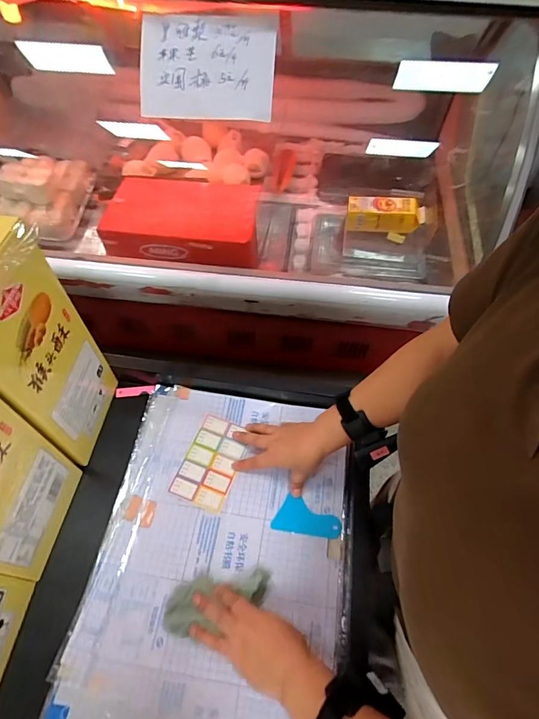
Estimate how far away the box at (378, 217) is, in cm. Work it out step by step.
Opposite edges: (346, 214), (421, 216)
Actual size ≈ 21.1 cm
Size in pixels = √((421 − 346)² + (216 − 214)²) = 75 px
Focal length ≈ 410 px
Depth = focal length × actual size ÷ size in pixels = 410 × 21.1 ÷ 75 = 115.3 cm
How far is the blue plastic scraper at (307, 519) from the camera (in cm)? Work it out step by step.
Opposite edges: (273, 518), (341, 529)
Actual size ≈ 10.4 cm
Size in pixels = √((341 − 273)² + (529 − 518)²) = 69 px
Depth = focal length × actual size ÷ size in pixels = 410 × 10.4 ÷ 69 = 61.8 cm
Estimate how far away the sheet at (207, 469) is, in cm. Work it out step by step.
Opposite edges: (233, 423), (192, 503)
Actual size ≈ 14.5 cm
Size in pixels = √((233 − 192)² + (503 − 423)²) = 90 px
Depth = focal length × actual size ÷ size in pixels = 410 × 14.5 ÷ 90 = 66.1 cm
